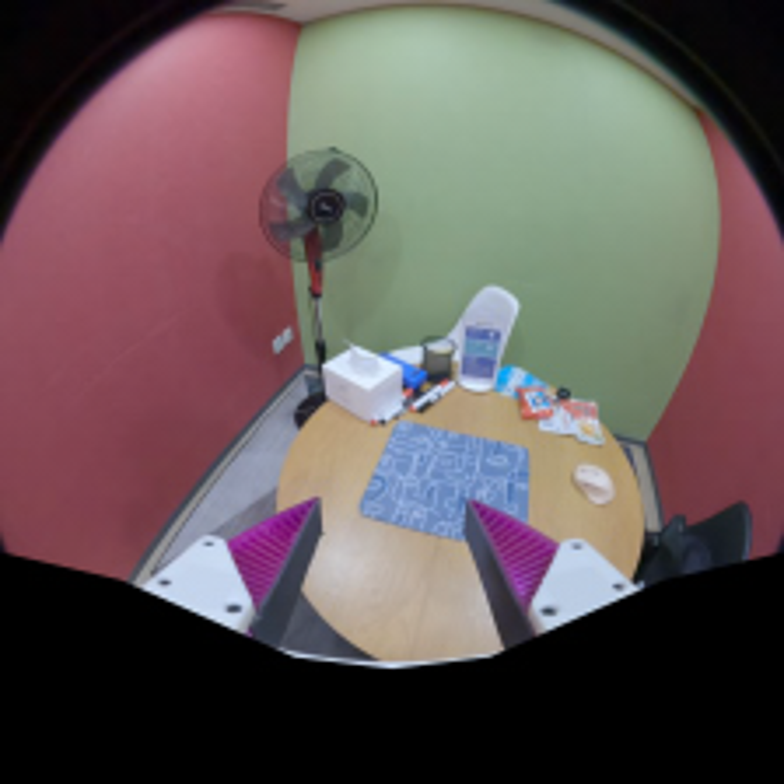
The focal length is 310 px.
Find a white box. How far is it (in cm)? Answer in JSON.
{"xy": [369, 386], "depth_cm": 63.4}
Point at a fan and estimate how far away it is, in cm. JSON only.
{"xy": [320, 204], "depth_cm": 87.6}
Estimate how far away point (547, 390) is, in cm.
79.2
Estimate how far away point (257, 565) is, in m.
0.089
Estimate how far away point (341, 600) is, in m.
0.371
